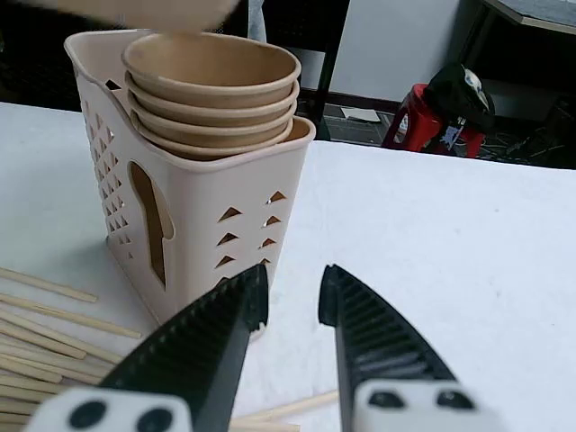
[INFO] depth to point column 505, row 201: 44.6 centimeters
[INFO] 3D dist point column 299, row 392 to point column 445, row 283: 16.3 centimeters
[INFO] point column 270, row 62 distance from viewpoint: 19.7 centimeters
[INFO] depth of point column 310, row 257: 34.5 centimeters
[INFO] point column 299, row 392 depth from viewpoint: 25.8 centimeters
[INFO] point column 445, row 283 z-depth: 34.6 centimeters
